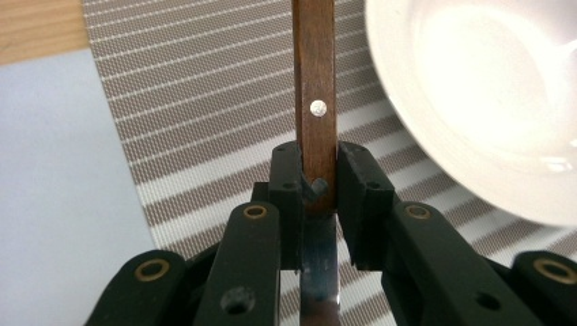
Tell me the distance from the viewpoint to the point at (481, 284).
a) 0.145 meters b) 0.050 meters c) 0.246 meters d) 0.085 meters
b
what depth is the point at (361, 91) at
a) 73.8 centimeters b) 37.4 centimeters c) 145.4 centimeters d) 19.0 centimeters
d
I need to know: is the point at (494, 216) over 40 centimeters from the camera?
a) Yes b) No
b
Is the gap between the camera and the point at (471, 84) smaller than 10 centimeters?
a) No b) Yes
a
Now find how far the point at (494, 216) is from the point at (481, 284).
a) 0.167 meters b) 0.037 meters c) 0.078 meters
a
